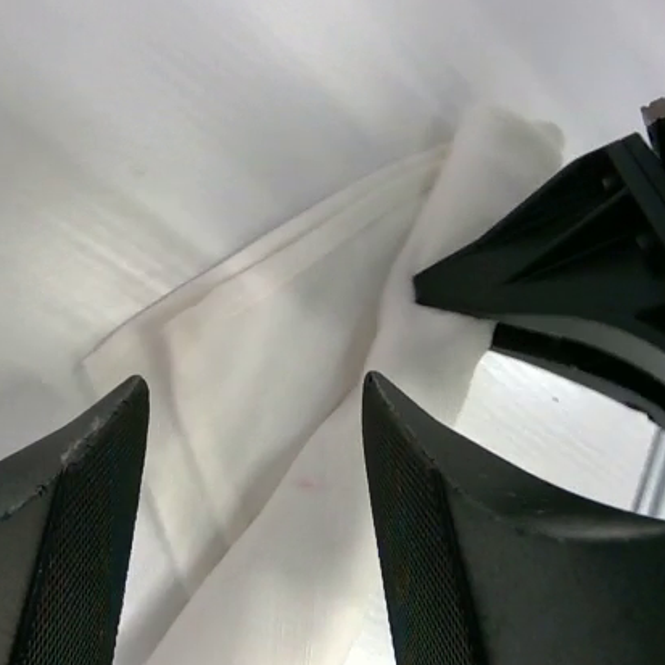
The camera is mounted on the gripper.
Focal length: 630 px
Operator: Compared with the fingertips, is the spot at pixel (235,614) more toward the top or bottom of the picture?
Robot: bottom
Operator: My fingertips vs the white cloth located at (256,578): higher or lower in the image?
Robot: higher
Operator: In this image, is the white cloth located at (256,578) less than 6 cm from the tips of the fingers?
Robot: no
